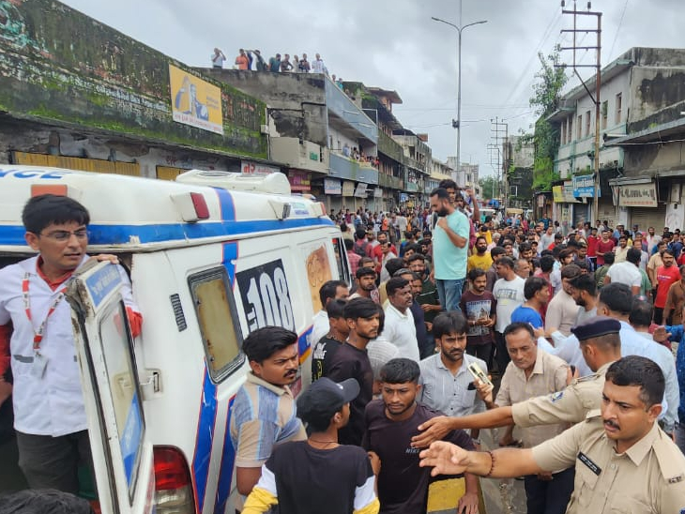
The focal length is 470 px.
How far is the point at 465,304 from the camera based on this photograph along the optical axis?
213 inches

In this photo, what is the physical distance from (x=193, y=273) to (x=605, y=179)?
71.4ft

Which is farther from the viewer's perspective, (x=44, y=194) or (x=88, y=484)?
(x=88, y=484)

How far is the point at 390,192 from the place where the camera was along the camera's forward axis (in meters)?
41.7

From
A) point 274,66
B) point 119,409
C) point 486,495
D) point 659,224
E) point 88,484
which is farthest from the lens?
point 274,66

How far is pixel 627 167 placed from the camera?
59.0ft

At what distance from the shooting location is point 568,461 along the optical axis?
2.10 meters

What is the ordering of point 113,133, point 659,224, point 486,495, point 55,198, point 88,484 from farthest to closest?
point 659,224 → point 113,133 → point 486,495 → point 88,484 → point 55,198

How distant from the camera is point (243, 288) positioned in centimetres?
264

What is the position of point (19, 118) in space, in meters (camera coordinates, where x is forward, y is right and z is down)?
(5.62, -3.91, -1.67)

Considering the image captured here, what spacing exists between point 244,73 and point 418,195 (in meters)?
45.8

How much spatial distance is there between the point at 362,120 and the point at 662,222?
1556cm

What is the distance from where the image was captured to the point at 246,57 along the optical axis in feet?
63.1

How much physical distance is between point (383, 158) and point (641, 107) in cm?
2110

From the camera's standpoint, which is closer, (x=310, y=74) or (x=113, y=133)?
(x=113, y=133)

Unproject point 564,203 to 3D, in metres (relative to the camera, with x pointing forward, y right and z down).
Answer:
(26.36, 12.56, -3.05)

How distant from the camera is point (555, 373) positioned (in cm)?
308

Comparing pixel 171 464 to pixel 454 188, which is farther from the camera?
pixel 454 188

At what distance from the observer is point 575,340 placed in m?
3.34

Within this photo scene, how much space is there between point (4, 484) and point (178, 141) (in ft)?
25.8

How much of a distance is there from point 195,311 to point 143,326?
27 cm

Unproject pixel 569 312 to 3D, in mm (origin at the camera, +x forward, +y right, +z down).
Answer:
(4488, 2184, 538)

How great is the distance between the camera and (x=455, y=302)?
19.9 feet
